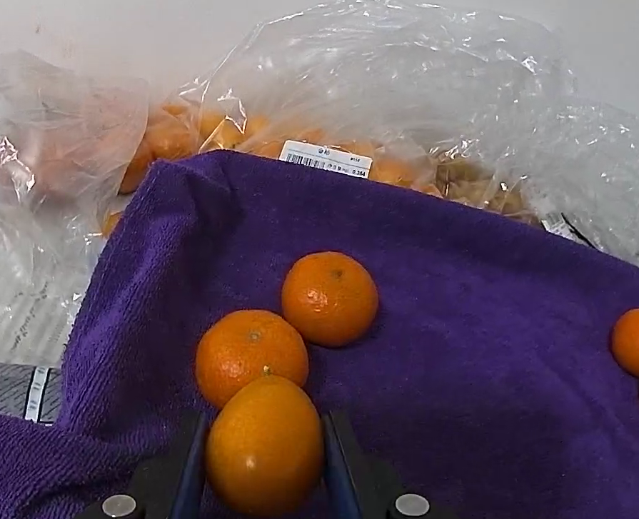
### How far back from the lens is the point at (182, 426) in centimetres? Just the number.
10.0

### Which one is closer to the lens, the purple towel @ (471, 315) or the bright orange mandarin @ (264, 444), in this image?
bright orange mandarin

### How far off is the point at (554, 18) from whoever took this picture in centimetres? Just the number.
31.8

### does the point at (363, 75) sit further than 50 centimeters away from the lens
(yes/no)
no

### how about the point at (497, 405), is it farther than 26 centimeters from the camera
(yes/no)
no

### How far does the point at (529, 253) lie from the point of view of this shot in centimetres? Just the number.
25.8

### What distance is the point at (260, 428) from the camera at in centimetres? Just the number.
9.8

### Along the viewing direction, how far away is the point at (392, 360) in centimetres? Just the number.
18.6

